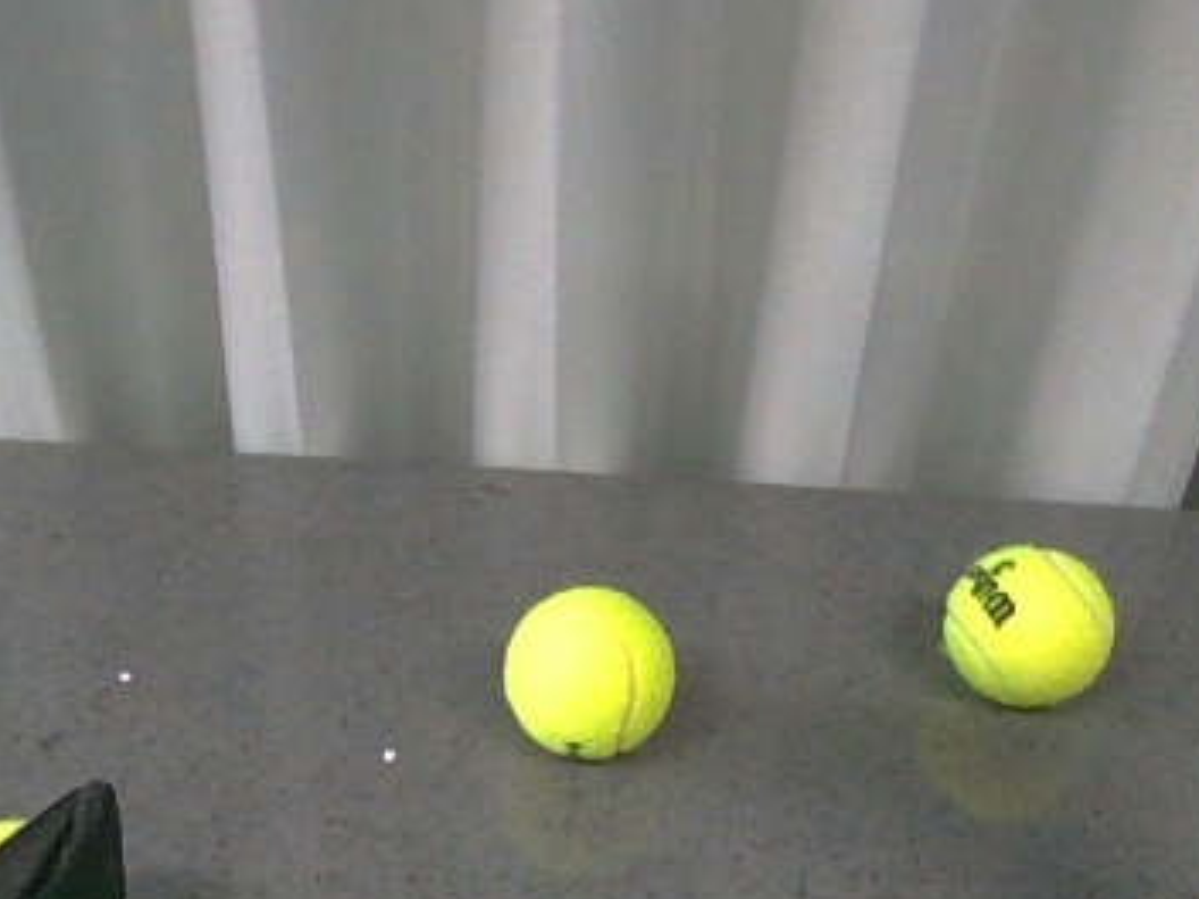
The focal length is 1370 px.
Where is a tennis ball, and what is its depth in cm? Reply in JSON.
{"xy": [587, 672], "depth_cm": 50.5}
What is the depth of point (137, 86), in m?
0.661
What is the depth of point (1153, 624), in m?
0.647
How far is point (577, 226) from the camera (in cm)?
66.2
